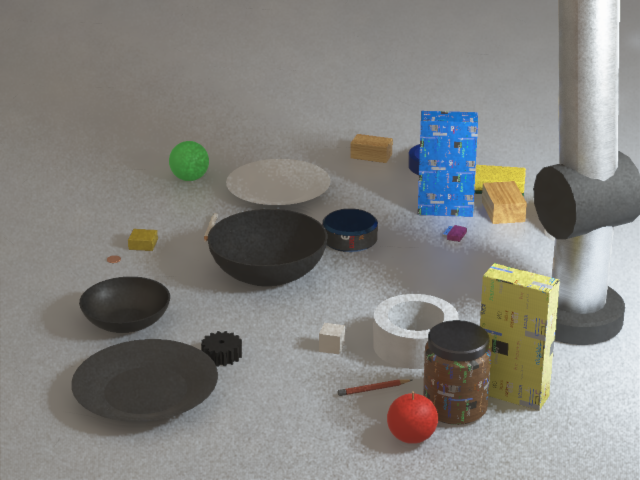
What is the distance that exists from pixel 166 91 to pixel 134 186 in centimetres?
40.6

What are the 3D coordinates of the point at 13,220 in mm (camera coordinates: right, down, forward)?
(-485, -31, 2221)

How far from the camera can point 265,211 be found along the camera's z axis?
2119 mm

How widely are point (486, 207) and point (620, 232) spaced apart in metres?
0.214

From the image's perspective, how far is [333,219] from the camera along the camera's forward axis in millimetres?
2145

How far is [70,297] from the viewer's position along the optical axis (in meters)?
2.013

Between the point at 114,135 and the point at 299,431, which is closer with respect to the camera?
the point at 299,431

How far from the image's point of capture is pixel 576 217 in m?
1.797

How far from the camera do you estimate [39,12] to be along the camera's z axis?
121.11 inches

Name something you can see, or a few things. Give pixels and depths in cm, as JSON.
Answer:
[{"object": "cube", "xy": [331, 338], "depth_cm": 187.1}, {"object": "block", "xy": [142, 239], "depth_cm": 212.4}]

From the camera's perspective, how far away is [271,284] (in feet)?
6.579

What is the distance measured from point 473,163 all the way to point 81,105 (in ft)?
2.710

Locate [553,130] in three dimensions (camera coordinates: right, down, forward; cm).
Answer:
(41.8, -19.6, 251.6)

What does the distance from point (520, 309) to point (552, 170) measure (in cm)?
21.6

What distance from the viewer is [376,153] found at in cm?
239.6

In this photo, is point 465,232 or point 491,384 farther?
point 465,232

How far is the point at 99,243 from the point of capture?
215.3 cm

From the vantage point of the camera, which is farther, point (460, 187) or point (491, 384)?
point (460, 187)
